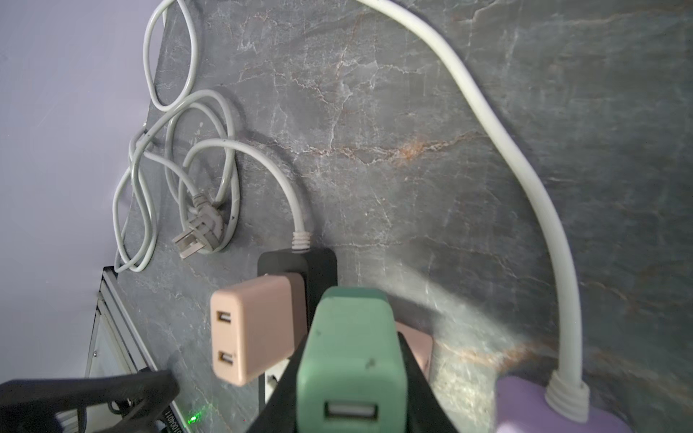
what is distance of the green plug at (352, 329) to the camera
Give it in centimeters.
~6.8 cm
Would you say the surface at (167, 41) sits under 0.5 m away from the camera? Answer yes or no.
Yes
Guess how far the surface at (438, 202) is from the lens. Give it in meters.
~0.140 m
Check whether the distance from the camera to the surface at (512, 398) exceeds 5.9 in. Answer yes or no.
No
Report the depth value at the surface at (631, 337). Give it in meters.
~0.098 m
